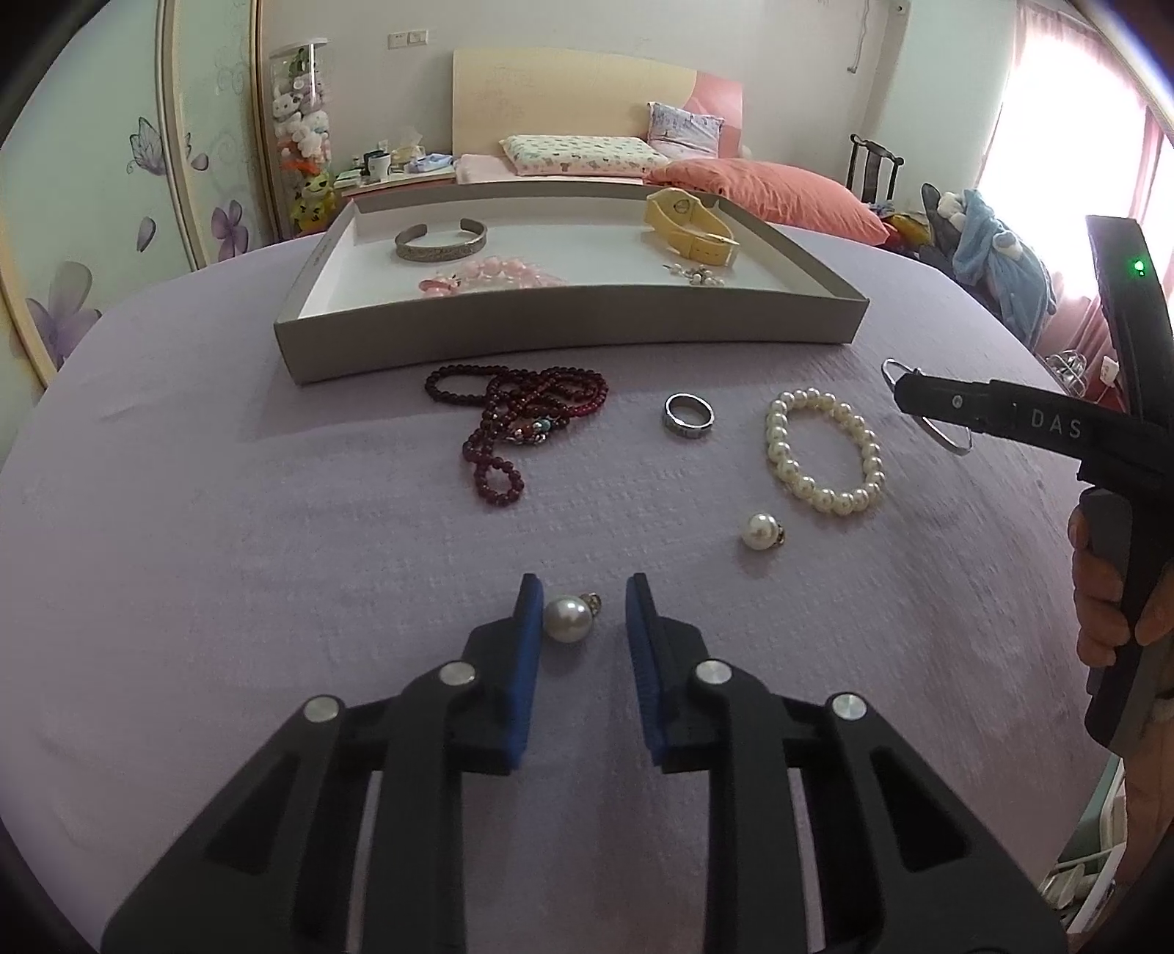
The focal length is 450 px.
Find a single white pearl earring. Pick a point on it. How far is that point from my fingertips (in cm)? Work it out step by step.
Where the fingertips would meet: at (584, 596), depth ≈ 13.1 cm
Single white pearl earring: at (568, 618), depth ≈ 11.8 cm
Ahead = object depth - fingertip depth = 11.8 - 13.1 = -1.3 cm
Right of the fingertips ≈ -0.4 cm
Down from the fingertips ≈ 0.3 cm
Total distance = sqrt(ahead^2 + right^2 + down^2) = sqrt((-1.3)^2 + (-0.4)^2 + 0.3^2) = 1.4 cm
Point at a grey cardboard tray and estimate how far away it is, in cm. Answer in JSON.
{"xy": [573, 323], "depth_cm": 19.5}
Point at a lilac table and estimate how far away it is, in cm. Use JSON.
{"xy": [221, 514], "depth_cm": 13.1}
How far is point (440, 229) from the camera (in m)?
0.294
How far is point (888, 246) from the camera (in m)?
1.696
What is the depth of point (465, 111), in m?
1.428
